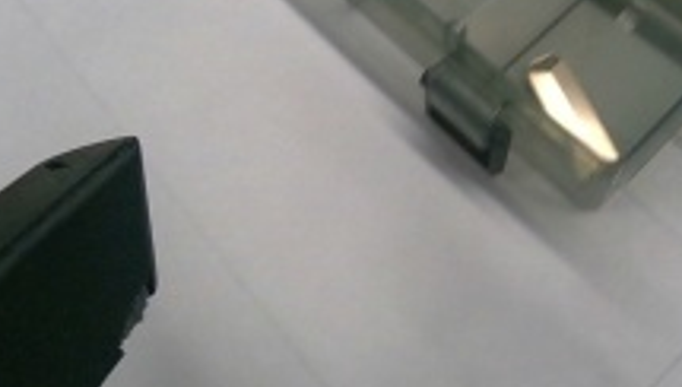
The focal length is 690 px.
Operator: What's the camera depth reading for the spot at pixel 188,191? Use millimeters.
Robot: The camera is 204 mm from the spot at pixel 188,191.
Operator: At what distance from the camera does the spot at pixel 347,39 appear? Use millimeters.
Robot: Estimated at 210 mm.
Operator: I'm wondering how far the spot at pixel 347,39 is from the spot at pixel 283,93. Use millimeters.
Robot: They're about 25 mm apart.
Operator: Quick check: how far is the spot at pixel 201,318 from the spot at pixel 188,191? Use millimeters.
Robot: Around 36 mm.
